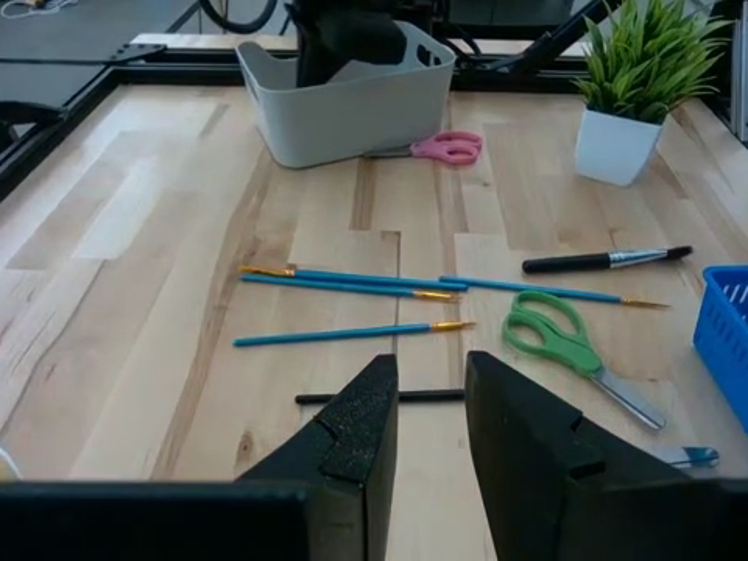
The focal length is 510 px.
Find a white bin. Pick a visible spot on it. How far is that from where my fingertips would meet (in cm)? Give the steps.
Where the fingertips would meet: at (433, 374), depth ≈ 11.0 cm
White bin: at (373, 109), depth ≈ 47.4 cm
Forward = object depth - fingertip depth = 47.4 - 11.0 = 36.4 cm
Right of the fingertips ≈ -2.2 cm
Down from the fingertips ≈ -18.5 cm
Distance = √(forward² + right² + down²) = √(36.4² + (-2.2)² + (-18.5)²) = 40.9 cm
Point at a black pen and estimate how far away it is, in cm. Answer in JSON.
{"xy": [611, 259], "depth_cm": 38.9}
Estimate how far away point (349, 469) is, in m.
0.060
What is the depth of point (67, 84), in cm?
268.4
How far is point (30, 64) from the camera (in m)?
2.858
